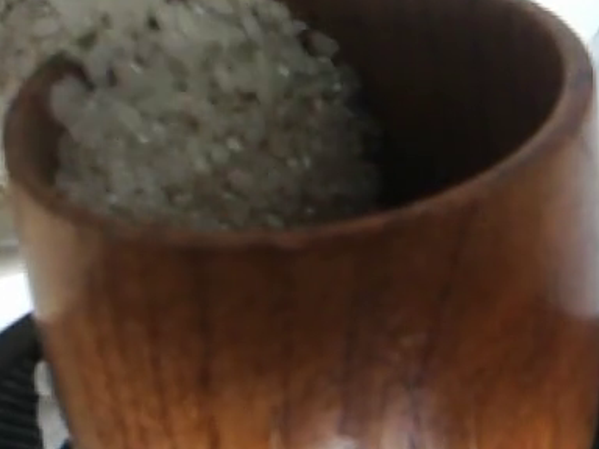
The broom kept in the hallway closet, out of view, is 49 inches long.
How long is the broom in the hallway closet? 49 inches
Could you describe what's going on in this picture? A round, reddish-brown wooden container fills most of this blurry close-up. Pale, translucent grains that look like rice or coarse crystals are heaped at its left side, while the right side of the inside is dark. The background is mostly bright, with something black and ridged at the lower left.
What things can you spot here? A wooden container, pale grains, a black ridged object
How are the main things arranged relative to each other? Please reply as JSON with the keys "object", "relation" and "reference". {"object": "pale grains", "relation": "in", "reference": "wooden container"}
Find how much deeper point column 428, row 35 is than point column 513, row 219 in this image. About 4.0 centimetres
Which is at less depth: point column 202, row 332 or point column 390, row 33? Point column 202, row 332
